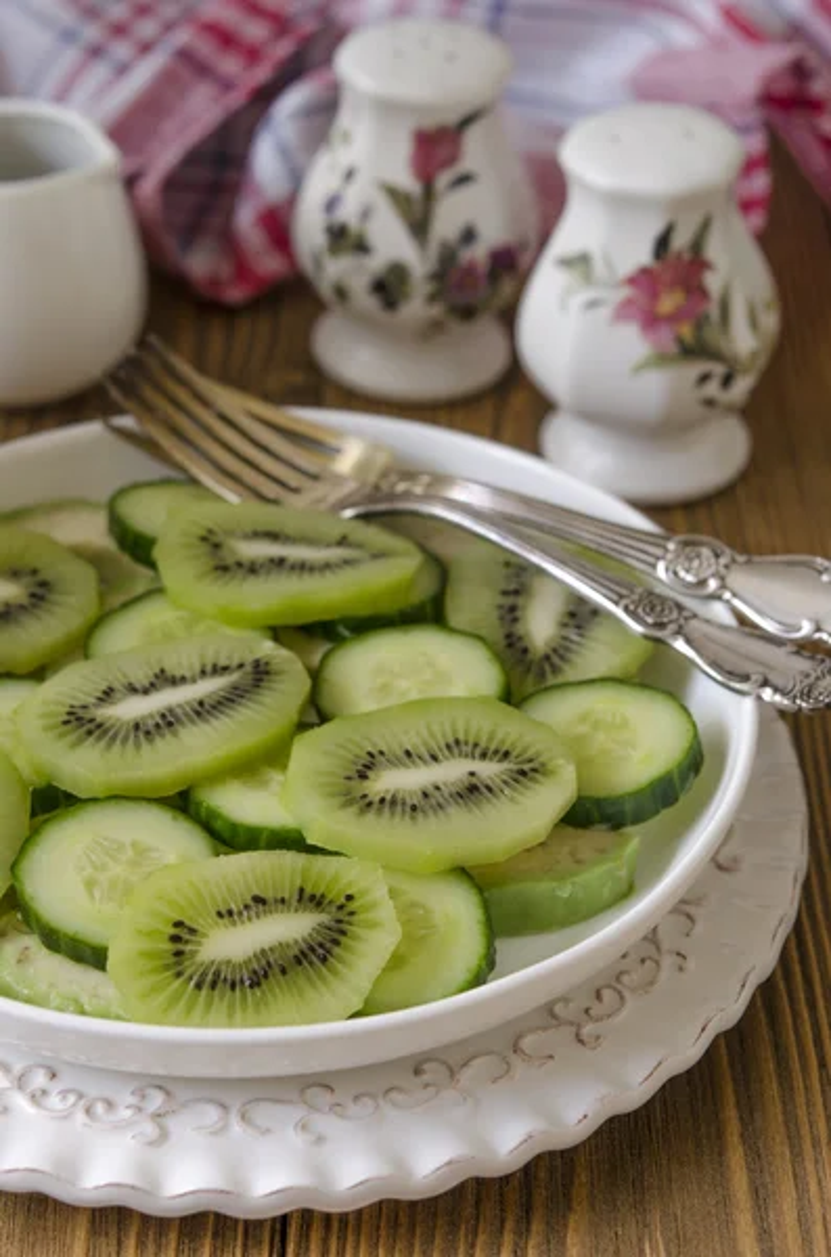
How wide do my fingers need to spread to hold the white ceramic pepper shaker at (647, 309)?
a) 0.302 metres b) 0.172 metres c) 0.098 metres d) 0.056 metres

d

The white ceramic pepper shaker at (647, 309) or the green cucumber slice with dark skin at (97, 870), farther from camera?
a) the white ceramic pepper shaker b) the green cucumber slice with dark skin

a

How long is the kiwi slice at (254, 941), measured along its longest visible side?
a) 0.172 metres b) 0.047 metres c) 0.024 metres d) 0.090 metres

b

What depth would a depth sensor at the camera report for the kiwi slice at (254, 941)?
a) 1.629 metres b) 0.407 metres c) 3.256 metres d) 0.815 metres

b

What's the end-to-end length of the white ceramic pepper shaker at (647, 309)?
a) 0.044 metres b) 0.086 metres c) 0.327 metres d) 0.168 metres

b

